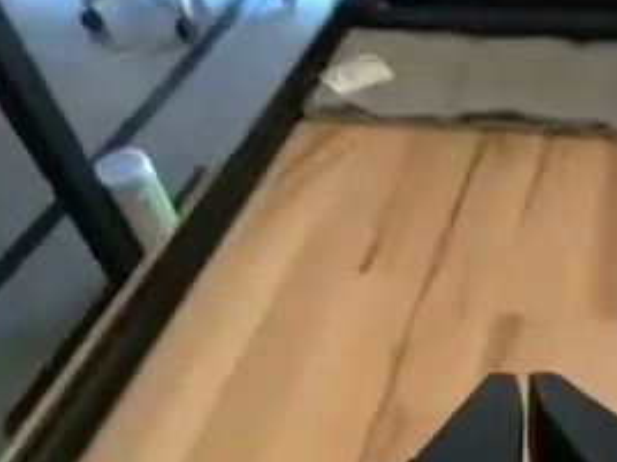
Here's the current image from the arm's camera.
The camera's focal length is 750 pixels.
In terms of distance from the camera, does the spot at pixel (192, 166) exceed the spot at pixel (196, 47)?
nope
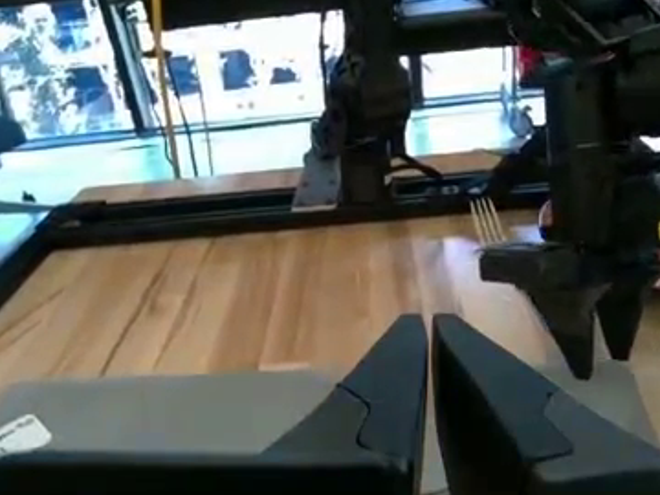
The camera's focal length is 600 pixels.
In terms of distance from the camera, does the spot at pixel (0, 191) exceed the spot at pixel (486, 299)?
yep
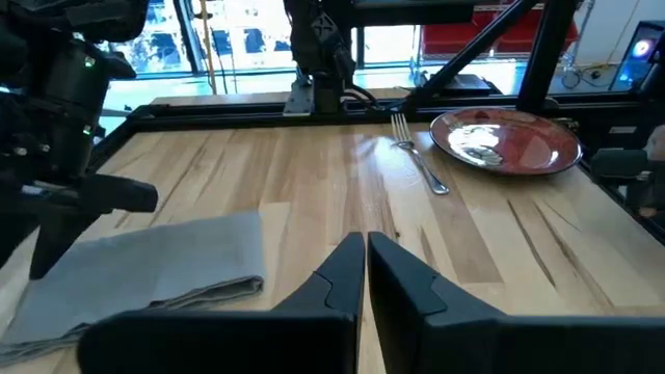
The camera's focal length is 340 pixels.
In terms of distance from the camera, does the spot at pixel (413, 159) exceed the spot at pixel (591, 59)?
nope
